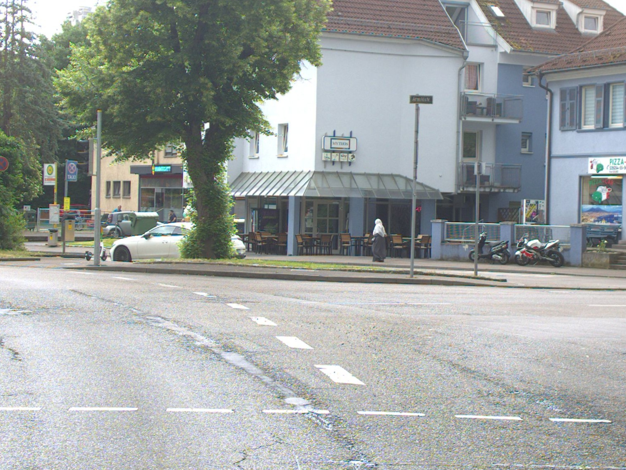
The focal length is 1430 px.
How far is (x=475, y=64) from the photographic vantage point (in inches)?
2295

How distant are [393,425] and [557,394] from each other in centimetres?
277

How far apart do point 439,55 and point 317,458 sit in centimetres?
5041

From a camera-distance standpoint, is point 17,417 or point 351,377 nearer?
point 17,417

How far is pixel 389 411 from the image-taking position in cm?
1085

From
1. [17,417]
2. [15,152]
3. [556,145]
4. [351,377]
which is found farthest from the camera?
[556,145]

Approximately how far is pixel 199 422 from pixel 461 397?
9.06ft

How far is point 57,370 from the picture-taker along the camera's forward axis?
42.6 feet

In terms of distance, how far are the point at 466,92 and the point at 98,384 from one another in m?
47.5

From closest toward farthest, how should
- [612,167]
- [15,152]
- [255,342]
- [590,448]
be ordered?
[590,448] → [255,342] → [15,152] → [612,167]

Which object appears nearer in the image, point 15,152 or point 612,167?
point 15,152

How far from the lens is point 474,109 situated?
58325 millimetres

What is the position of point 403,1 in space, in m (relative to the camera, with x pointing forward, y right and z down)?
(59.60, 3.78, -9.68)

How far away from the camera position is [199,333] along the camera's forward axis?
17.0 metres

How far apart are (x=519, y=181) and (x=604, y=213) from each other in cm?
841

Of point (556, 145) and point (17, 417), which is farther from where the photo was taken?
point (556, 145)

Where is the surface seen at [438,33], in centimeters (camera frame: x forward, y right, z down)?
(5821, 513, -816)

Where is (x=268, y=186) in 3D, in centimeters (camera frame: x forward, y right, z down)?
(5982, -189, -201)

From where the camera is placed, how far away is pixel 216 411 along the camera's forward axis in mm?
10545

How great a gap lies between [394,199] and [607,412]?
5470cm

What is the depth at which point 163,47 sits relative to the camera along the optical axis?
3679 cm

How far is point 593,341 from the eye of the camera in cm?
1806

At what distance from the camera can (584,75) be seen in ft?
176
